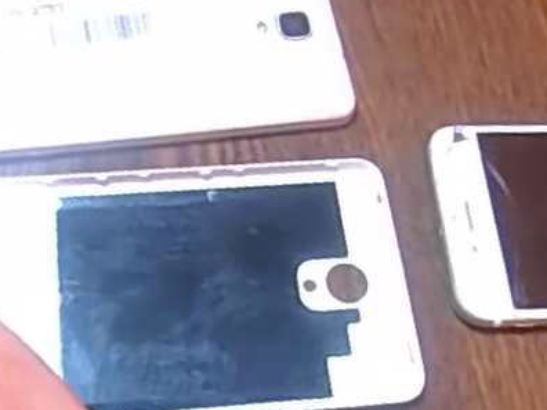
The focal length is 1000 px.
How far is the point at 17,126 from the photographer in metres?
0.303

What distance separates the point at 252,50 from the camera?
0.327 m

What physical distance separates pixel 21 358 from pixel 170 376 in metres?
0.055

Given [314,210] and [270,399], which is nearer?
[270,399]

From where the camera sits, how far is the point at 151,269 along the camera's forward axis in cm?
29.5

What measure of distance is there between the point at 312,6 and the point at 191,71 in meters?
0.048

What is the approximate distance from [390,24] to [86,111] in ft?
0.371

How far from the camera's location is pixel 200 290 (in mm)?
293

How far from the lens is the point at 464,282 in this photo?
0.983 feet

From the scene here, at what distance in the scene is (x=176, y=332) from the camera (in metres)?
0.287

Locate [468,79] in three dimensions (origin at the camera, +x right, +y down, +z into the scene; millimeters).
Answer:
(66, -43, 342)

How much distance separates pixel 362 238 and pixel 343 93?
4.8cm

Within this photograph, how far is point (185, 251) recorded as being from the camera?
0.299m

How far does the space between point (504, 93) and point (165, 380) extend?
0.493ft

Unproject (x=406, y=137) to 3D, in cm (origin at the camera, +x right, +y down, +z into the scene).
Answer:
(4.3, -2.2, 32.6)

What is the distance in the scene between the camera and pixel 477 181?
314 millimetres

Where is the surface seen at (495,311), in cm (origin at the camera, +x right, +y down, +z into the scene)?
(6.4, 3.0, 29.6)

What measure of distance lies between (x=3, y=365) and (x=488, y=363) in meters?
0.141

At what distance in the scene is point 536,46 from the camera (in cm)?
35.3

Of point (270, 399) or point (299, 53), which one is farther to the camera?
point (299, 53)
